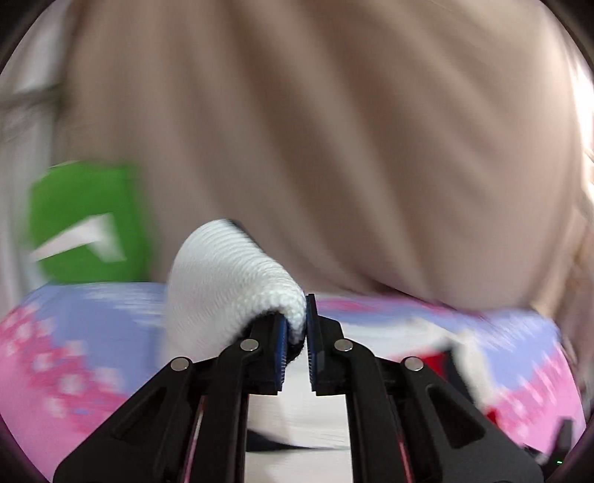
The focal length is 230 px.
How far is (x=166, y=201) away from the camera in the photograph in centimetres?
36.2

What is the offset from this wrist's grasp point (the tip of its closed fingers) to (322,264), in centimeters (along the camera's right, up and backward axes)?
(5.0, -0.5, -28.7)

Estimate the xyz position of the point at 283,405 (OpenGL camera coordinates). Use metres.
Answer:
(-0.015, -0.205, -0.236)

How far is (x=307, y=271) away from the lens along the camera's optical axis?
0.429 meters

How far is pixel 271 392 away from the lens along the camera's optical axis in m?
0.064

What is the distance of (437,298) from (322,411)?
321 mm

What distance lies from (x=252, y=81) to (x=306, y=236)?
0.844 ft

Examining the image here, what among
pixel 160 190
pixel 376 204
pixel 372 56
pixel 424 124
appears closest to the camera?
pixel 372 56

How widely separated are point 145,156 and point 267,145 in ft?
0.772

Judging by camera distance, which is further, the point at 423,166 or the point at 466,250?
the point at 466,250

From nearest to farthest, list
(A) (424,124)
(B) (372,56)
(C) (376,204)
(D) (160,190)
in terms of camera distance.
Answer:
(B) (372,56) → (A) (424,124) → (C) (376,204) → (D) (160,190)

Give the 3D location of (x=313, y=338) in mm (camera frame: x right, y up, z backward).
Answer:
(6, -35, -78)

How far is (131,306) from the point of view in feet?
1.002

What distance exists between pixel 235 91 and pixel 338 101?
0.142 meters

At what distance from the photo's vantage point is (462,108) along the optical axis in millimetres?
201

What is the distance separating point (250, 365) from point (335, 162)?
0.865 ft

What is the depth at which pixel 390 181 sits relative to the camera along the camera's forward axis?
279mm

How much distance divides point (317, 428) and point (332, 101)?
15.97 inches

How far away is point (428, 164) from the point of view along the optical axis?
0.252 metres

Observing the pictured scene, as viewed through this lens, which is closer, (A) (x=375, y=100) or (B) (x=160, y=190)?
(A) (x=375, y=100)

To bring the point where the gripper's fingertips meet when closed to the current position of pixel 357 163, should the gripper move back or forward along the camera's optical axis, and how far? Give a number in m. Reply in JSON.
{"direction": "forward", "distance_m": 0.144}

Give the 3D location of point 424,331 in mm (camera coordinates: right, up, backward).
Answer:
(244, -167, -361)

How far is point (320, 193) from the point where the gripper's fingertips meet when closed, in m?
0.218

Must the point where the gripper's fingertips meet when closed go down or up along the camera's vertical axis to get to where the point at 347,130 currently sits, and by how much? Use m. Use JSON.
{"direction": "up", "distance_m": 0.174}

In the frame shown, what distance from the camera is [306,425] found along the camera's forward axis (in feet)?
0.721

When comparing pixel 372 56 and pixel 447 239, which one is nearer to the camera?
pixel 372 56

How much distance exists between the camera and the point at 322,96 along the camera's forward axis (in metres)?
0.235
